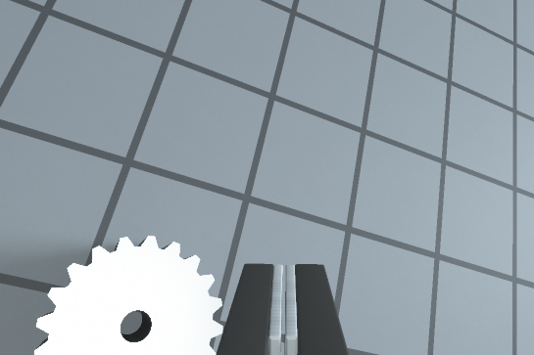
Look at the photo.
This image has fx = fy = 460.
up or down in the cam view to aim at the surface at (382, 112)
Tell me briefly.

Camera frame says up.

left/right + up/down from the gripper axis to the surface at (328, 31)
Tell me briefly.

Go 17 millimeters to the right and 70 millimeters up.

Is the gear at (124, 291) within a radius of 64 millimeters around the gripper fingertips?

yep

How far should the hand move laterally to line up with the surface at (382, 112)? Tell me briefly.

Something like 38 millimeters to the right.

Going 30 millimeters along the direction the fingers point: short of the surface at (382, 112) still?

yep

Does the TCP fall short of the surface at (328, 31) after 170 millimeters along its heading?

nope

